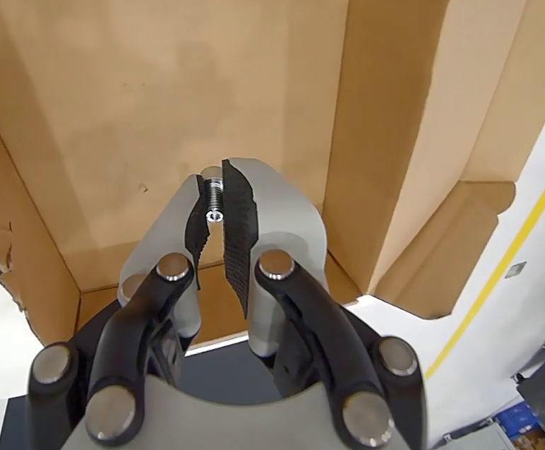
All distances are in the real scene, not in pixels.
distance from pixel x=465, y=236 to pixel x=533, y=366 is roughly 181.3 inches
In this image, the depth of pixel x=444, y=273 is roughly 11.5 inches.
Relative to the camera, pixel x=465, y=236 sits at a depth of 12.7 inches.
Of pixel x=130, y=130 and pixel x=536, y=213, the one with the larger depth is pixel x=536, y=213.
